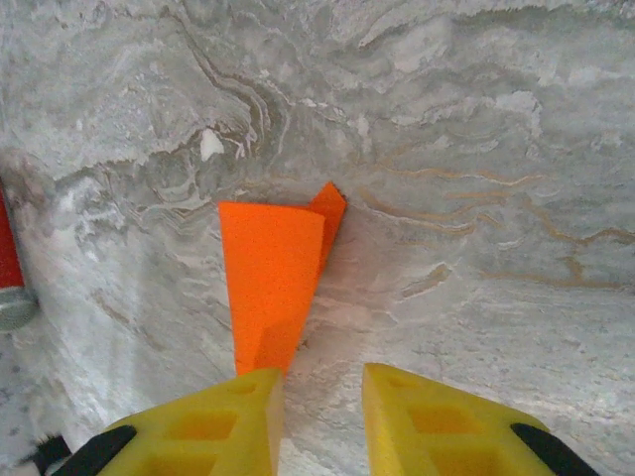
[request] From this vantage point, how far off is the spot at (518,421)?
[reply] 6.4 cm
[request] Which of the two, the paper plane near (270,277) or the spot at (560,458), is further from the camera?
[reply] the paper plane near (270,277)
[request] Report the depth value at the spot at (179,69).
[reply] 23.8 cm
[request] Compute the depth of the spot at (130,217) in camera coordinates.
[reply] 30.0 cm
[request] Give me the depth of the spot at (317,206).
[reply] 18.6 cm
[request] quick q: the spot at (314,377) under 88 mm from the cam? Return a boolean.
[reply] false
